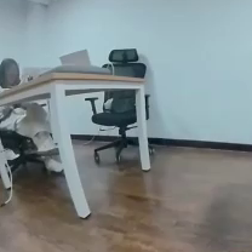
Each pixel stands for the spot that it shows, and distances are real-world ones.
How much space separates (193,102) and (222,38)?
2.307 ft

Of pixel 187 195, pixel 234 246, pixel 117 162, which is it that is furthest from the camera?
pixel 117 162

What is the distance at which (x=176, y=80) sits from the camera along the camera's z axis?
1921 mm

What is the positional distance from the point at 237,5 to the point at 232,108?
1027mm

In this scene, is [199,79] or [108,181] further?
[199,79]

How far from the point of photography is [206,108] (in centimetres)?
177.3

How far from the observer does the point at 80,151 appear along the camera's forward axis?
2.320 meters

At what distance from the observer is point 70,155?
3.142 feet

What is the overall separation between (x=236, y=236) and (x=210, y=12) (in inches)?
76.08

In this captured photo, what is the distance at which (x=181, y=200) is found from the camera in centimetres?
96.1

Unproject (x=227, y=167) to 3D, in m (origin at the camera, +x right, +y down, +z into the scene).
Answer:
(0.744, 0.312, 1.239)

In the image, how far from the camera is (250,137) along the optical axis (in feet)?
5.028

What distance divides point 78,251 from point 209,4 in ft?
7.001

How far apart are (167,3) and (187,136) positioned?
4.703ft

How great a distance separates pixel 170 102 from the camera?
2.006 meters

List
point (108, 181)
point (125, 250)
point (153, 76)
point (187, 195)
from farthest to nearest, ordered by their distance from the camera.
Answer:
point (153, 76) → point (108, 181) → point (187, 195) → point (125, 250)

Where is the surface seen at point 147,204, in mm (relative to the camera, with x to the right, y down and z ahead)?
(91, 430, 1007)

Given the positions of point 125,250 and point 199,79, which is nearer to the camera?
point 125,250

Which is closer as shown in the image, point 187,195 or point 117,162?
point 187,195

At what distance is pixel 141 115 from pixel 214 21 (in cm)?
117.2

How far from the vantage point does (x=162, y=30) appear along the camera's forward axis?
6.296 feet

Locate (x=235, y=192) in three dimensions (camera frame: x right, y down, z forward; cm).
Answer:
(60.8, 38.7, 89.4)

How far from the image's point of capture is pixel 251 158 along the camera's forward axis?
4.406 ft
